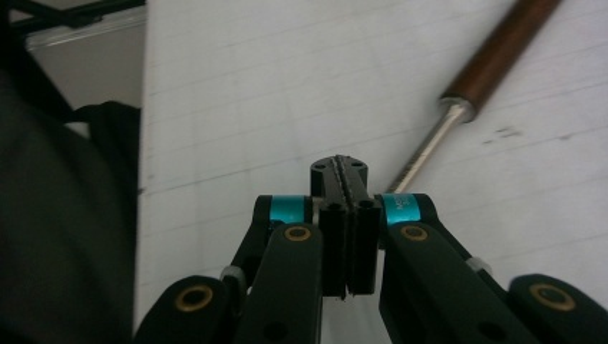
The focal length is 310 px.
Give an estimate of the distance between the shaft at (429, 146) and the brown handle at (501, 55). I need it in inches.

2.0in

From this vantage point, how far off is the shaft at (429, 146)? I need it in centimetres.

12.9cm

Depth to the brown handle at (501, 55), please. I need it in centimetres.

13.3cm

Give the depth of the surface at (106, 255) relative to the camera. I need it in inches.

7.1in

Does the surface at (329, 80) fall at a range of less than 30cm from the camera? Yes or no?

Yes

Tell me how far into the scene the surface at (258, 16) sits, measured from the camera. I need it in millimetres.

180mm

